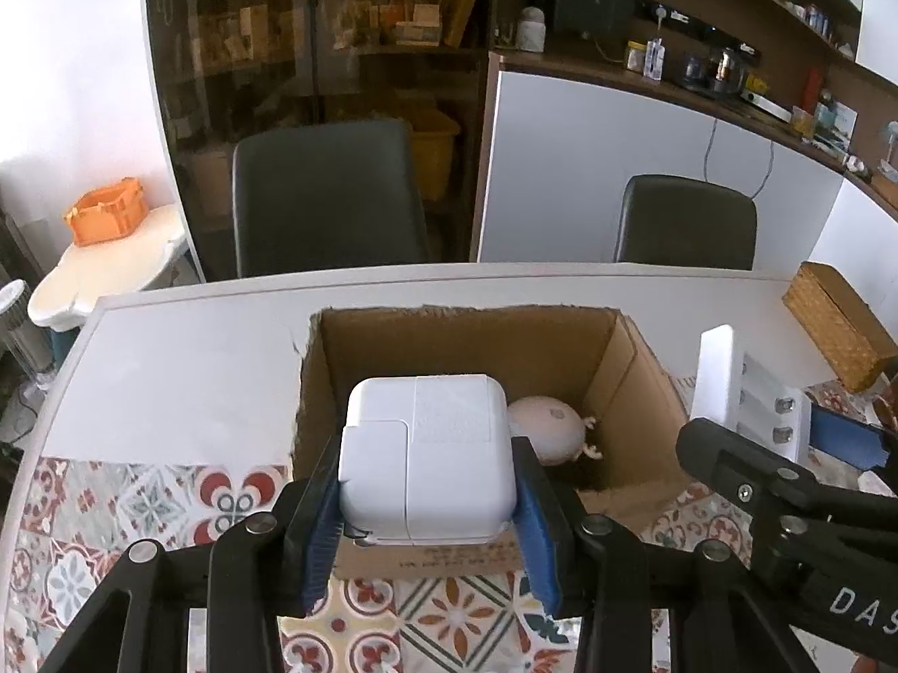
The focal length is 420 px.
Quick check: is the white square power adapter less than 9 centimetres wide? yes
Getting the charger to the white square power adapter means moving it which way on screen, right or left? left
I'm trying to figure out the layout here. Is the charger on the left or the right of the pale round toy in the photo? right
